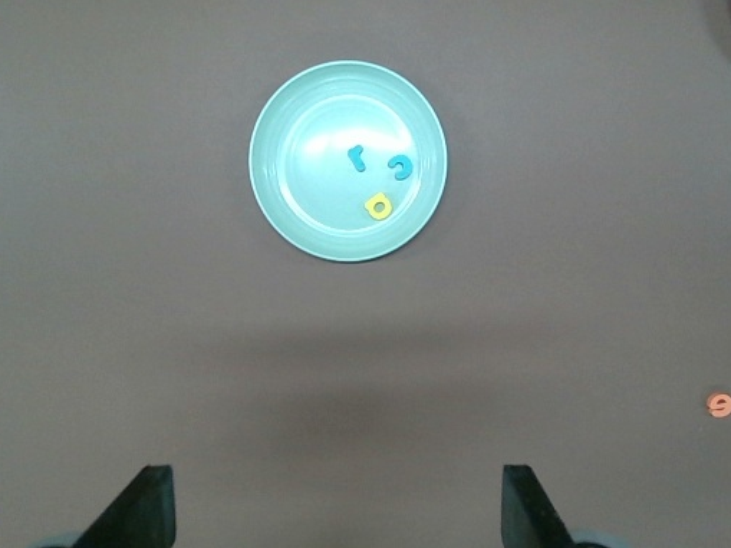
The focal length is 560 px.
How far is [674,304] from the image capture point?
0.589 metres

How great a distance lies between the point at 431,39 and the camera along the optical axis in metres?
0.560

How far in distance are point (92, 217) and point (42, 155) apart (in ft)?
0.268

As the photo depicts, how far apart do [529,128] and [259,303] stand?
1.107 feet

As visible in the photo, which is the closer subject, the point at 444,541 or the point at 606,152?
the point at 606,152

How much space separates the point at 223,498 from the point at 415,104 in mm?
477

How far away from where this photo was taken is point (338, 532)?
631 millimetres

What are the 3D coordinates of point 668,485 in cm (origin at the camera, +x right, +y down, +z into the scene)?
(33.9, 23.7, 61.5)

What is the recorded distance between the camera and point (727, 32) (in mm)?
552

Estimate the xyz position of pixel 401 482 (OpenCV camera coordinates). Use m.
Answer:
(0.040, 0.233, 0.621)

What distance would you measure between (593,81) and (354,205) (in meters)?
0.277

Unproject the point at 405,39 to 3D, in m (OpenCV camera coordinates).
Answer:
(0.041, -0.239, 0.560)

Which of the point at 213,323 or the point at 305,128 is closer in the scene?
the point at 305,128

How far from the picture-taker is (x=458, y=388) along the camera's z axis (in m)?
0.606

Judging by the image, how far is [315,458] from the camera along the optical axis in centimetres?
61.9

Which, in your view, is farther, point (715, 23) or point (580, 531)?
point (580, 531)

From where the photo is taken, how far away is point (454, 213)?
58.2 cm

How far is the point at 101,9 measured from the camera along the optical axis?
0.564m

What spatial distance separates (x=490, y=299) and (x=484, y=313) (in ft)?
0.054

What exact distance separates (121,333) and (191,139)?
22.3 cm

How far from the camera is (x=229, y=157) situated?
58.0cm
